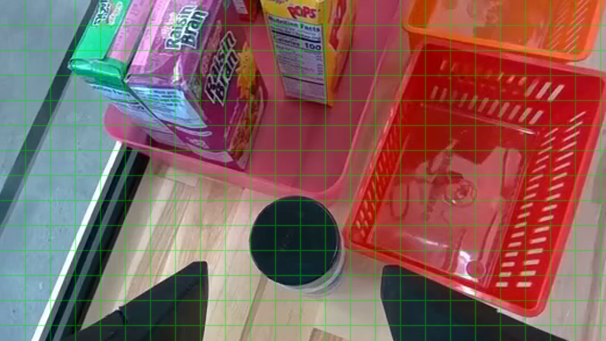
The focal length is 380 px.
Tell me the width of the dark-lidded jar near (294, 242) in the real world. 46 mm
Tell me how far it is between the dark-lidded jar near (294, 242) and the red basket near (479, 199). 168 mm
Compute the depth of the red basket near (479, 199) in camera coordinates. 270 mm
